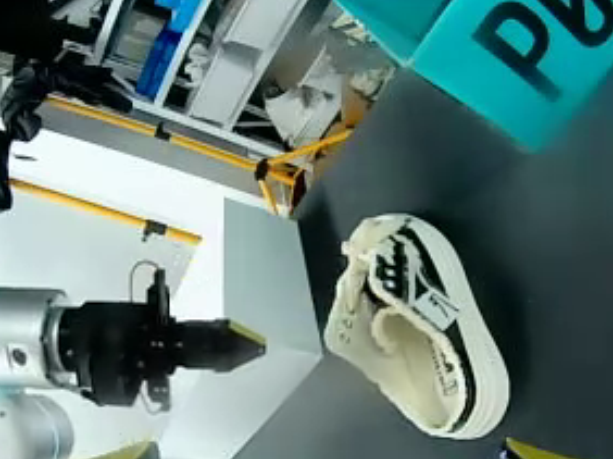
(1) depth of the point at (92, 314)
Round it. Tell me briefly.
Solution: The range from the camera to the point at (92, 314) is 37 cm.
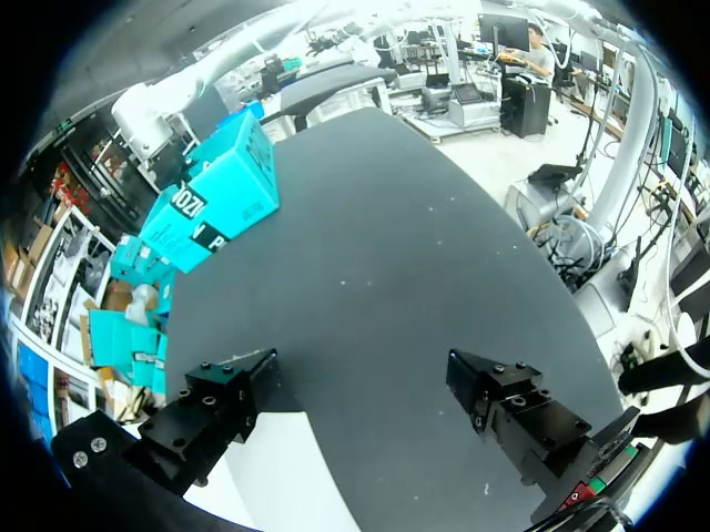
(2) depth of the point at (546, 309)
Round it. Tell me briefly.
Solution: The range from the camera to the point at (546, 309) is 22 cm.
